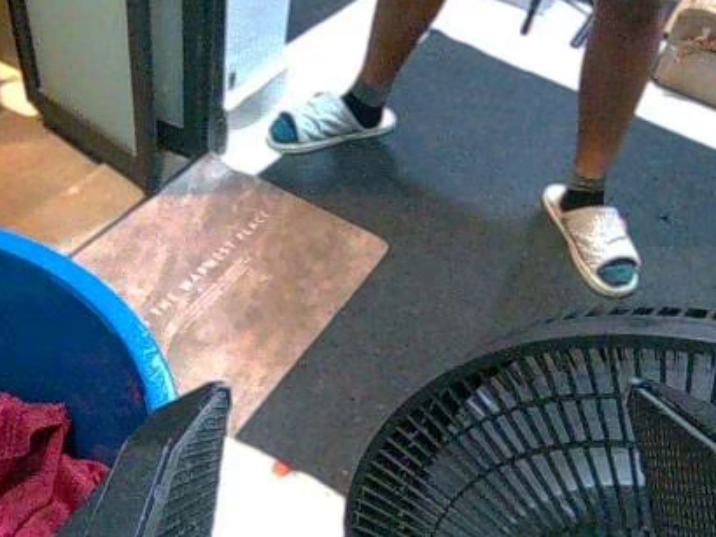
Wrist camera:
Q1. how far away is the spot at (x=107, y=298) from the camera in this shot
Report lengths in millimeters. Leave out the unit.
A1. 355

Q2. distance from camera to the spot at (x=63, y=217)? Report lengths in millimeters. Leave out the unit.
A2. 1121

Q3. At what distance from the camera does the spot at (x=629, y=273) appear? Report lengths in millimeters. Leave out the unit.
A3. 1217

Q4. How far off is the spot at (x=237, y=81) from whoever took this picture? Report lengths in millimeters. Leave out the unit.
A4. 1242

